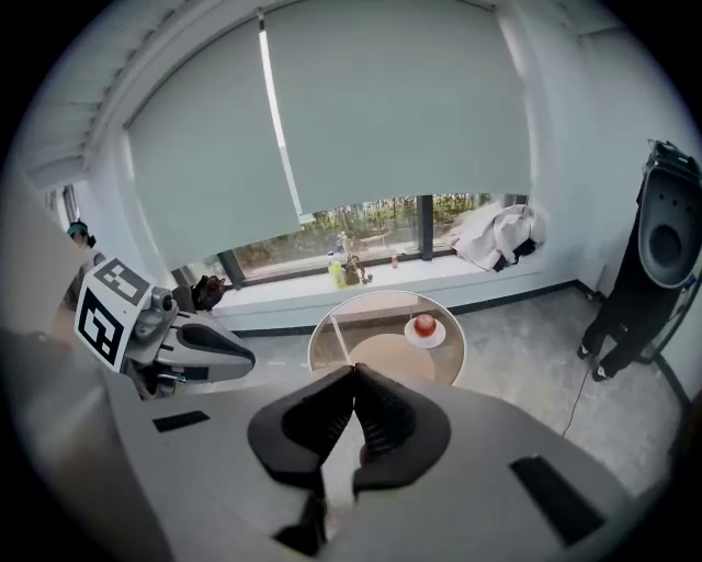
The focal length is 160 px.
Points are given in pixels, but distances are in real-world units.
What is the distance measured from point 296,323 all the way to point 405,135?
163.6cm

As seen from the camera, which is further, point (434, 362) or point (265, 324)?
point (265, 324)

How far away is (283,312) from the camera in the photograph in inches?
51.82

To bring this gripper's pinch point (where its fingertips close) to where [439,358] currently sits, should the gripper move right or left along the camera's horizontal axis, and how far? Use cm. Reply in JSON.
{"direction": "right", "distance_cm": 33.6}

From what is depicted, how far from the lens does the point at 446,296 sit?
121.3 cm

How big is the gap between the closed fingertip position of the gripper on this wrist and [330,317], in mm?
779

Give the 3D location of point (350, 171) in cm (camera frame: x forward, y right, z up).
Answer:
(98.2, -1.2, 73.7)

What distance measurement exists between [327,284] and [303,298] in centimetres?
21.4

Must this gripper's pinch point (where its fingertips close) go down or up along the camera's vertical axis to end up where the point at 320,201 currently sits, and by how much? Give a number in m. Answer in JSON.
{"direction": "up", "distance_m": 0.626}

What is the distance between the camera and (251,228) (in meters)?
1.188

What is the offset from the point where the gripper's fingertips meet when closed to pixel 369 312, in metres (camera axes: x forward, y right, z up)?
(0.789, 0.099, -0.109)

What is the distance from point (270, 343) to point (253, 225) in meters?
1.075

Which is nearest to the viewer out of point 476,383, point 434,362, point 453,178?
point 434,362

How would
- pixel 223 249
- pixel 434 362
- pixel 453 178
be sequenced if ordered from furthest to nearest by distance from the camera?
1. pixel 223 249
2. pixel 453 178
3. pixel 434 362

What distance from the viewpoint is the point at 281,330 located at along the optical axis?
1455 mm

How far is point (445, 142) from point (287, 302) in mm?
1645

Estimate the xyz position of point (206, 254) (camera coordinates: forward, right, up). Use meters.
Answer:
(1.298, -1.412, 0.279)

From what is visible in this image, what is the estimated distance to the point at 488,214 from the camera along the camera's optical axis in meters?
1.221

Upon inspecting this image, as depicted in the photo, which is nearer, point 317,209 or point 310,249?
point 317,209

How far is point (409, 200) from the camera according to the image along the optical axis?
1237 mm

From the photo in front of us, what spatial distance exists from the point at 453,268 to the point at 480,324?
21.52 inches

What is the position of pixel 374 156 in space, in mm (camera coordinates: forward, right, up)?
(924, 145, 823)

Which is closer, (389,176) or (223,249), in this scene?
(389,176)

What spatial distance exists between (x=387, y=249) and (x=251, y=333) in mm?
1573

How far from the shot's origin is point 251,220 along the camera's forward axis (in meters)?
1.152

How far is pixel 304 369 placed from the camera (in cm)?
118.5

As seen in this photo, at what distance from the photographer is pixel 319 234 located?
1432mm
